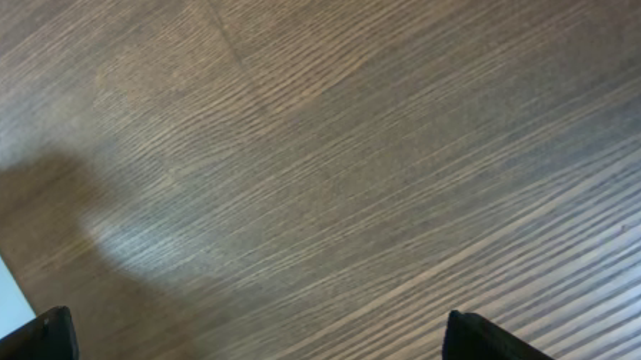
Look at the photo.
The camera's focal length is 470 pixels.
The spot at pixel x=359, y=153 lies at roughly 28cm from the camera.
In this image, the depth of the spot at pixel x=348, y=76 is roughly 28cm.
From where the picture was taken, the spot at pixel x=185, y=180 is about 29cm away.
